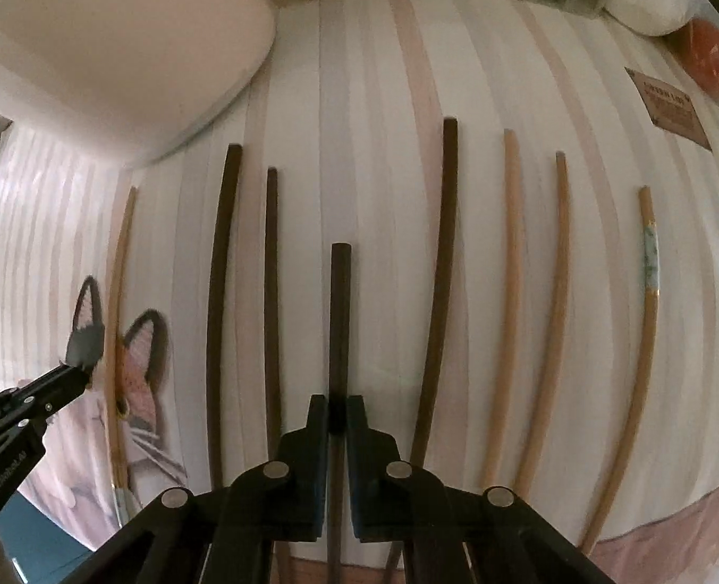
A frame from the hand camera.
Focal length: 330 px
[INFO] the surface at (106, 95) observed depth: 8.7 cm
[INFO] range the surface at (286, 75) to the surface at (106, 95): 8.9 cm
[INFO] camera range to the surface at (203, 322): 13.4 cm
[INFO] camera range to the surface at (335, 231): 12.9 cm
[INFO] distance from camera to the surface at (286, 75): 13.9 cm
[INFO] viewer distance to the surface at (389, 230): 12.6 cm
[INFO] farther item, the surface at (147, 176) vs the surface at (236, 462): the surface at (147, 176)
